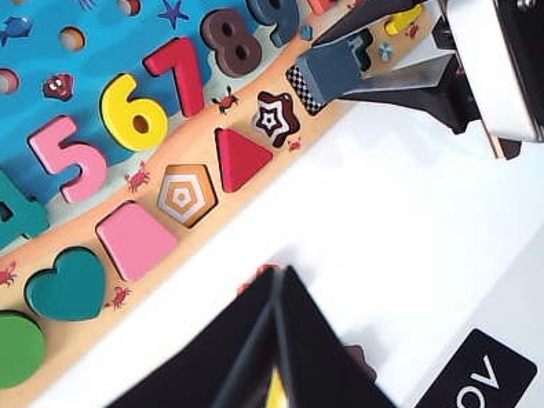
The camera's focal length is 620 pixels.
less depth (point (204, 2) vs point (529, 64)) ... Point (529, 64)
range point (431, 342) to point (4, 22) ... 28 cm
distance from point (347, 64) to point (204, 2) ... 8 cm
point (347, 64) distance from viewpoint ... 35 cm
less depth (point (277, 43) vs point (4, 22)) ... Point (4, 22)
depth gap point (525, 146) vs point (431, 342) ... 7 cm
